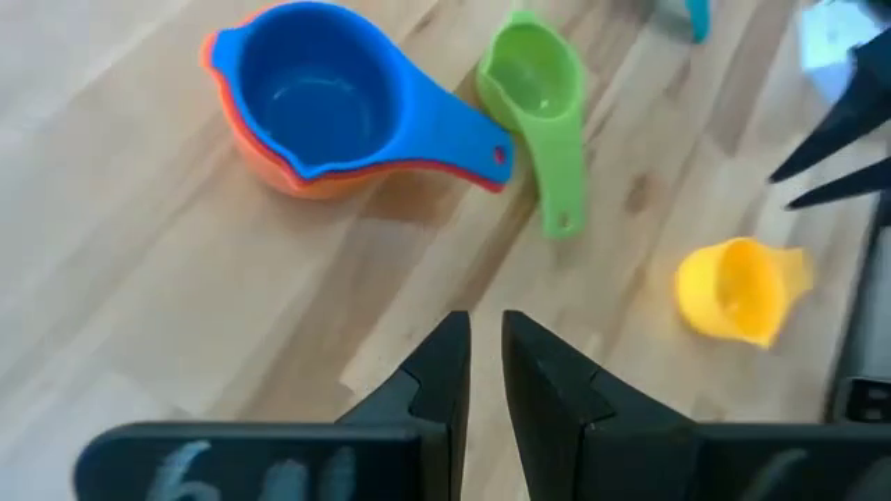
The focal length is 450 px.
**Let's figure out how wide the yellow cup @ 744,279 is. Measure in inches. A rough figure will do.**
~3 inches

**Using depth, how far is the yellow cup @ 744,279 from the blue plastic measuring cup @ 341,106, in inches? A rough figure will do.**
~12 inches

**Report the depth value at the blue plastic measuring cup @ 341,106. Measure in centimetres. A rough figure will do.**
~24 centimetres

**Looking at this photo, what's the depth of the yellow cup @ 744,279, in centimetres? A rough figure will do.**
~33 centimetres

